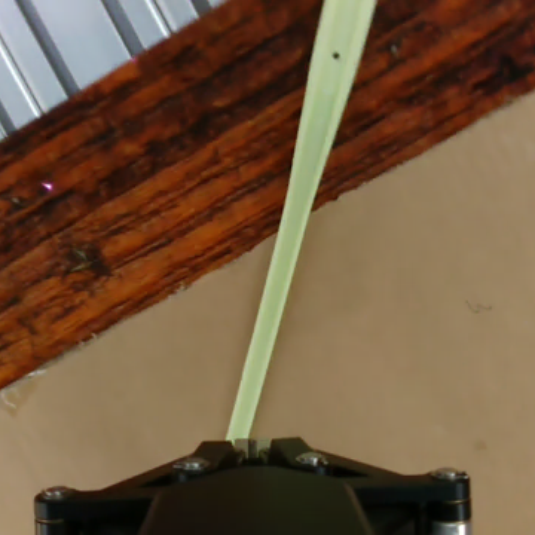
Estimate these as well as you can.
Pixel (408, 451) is 0 inches above the table.
